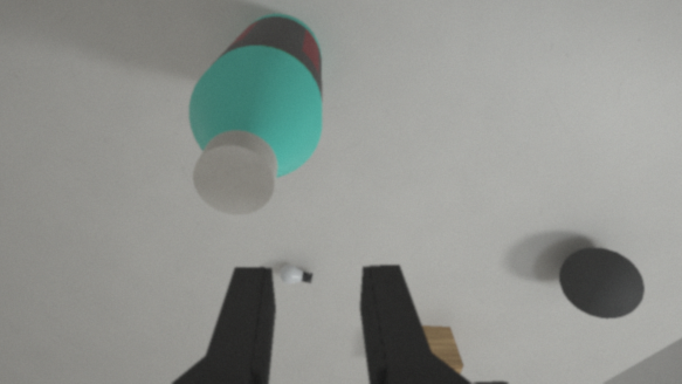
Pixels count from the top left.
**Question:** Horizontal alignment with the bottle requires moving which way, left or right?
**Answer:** left

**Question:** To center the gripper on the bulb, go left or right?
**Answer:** left

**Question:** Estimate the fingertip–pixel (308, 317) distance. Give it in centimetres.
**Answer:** 37.1

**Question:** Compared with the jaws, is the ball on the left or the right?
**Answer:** right

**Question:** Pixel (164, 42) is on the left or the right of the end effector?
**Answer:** left

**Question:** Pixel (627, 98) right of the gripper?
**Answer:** yes

